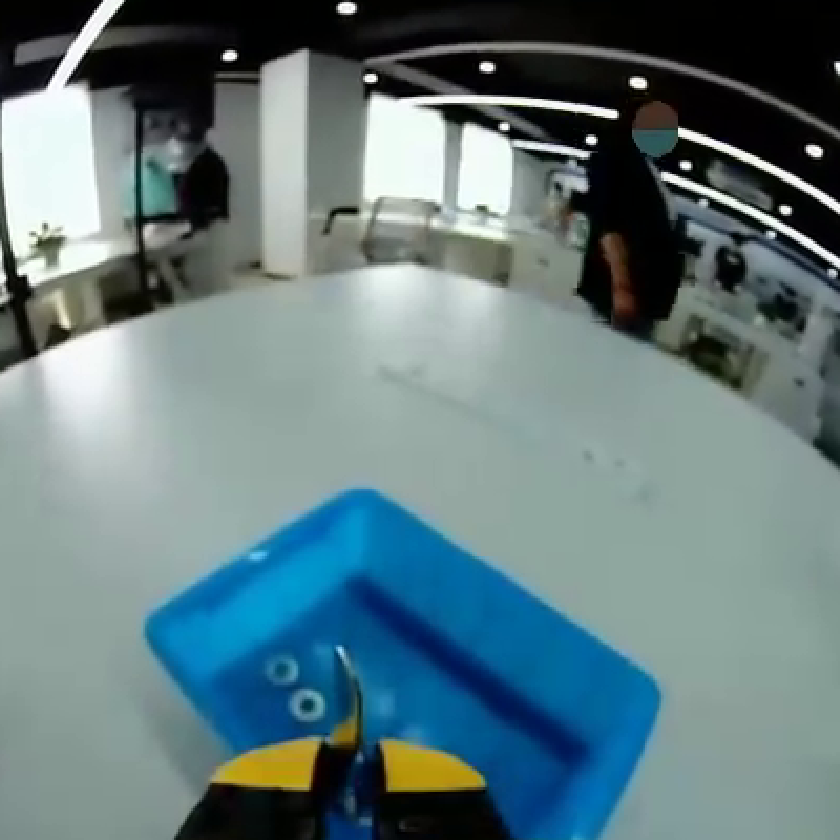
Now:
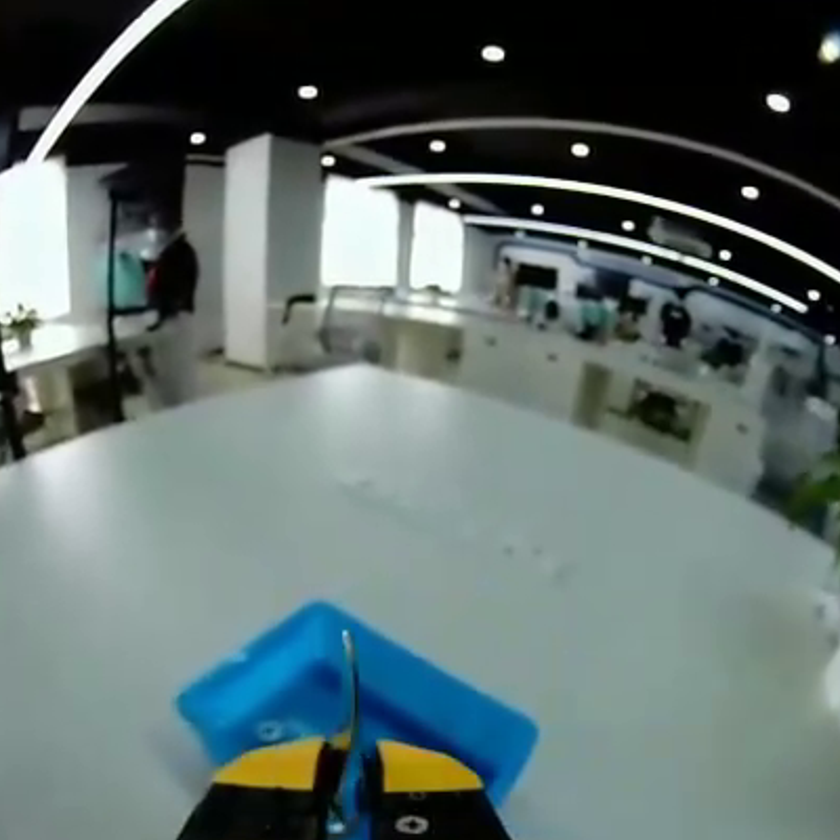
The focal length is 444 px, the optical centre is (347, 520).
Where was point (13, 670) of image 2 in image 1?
out of view
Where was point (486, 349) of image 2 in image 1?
[538, 269]
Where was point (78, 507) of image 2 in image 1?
[91, 398]
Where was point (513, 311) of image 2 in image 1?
[565, 237]
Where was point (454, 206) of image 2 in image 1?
[504, 130]
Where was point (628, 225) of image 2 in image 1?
[686, 165]
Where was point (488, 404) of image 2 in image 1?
[547, 312]
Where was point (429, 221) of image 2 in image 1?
[477, 143]
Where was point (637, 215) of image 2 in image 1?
[696, 156]
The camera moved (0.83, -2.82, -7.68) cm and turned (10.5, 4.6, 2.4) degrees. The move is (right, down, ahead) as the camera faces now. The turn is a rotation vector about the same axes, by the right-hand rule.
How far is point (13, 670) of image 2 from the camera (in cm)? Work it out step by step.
In image 1: out of view, so can't triangulate
Depth ≈ 26.8 cm
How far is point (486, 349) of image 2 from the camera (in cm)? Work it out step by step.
In image 1: (538, 269)
Lens distortion: too large to triangulate
Depth ≈ 234.0 cm
